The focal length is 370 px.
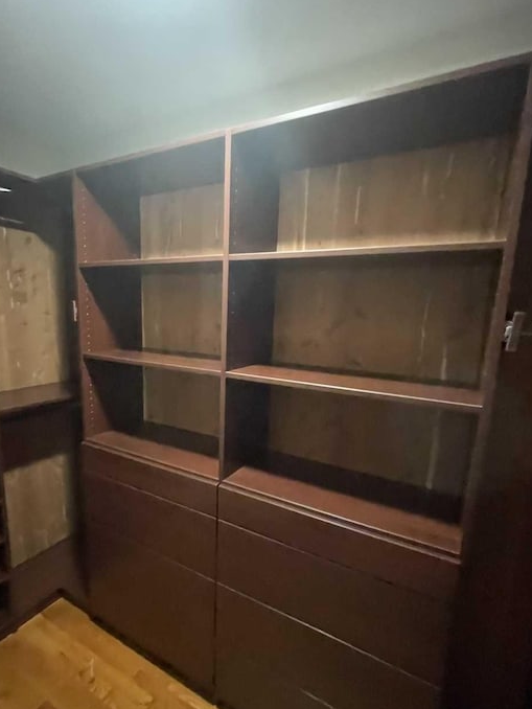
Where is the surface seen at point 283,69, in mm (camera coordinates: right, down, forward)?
(61, -1101, 1496)

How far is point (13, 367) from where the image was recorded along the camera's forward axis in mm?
1986

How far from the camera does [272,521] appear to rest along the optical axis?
4.15ft

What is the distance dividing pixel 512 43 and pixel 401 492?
1.50 metres

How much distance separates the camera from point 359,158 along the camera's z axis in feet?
4.63

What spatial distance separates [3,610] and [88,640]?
474 mm

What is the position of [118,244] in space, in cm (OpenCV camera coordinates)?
(-74, -54, 182)

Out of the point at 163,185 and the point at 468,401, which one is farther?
the point at 163,185

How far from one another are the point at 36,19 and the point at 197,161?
0.64 m

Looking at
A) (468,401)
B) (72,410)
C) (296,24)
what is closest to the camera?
(468,401)

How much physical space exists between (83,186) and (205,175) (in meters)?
0.55

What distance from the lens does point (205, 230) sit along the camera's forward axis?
174 centimetres

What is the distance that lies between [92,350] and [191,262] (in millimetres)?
707

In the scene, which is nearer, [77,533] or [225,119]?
[225,119]

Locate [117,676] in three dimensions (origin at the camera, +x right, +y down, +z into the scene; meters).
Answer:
(-0.68, 1.47, 1.57)

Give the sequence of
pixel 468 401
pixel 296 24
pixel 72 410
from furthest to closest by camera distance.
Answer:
1. pixel 72 410
2. pixel 296 24
3. pixel 468 401

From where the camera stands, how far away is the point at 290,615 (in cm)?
126

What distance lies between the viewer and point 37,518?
2158 millimetres

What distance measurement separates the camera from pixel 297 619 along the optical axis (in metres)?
1.24

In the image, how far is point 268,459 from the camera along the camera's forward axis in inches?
62.3

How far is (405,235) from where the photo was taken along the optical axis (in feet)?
4.48

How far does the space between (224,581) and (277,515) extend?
40 centimetres
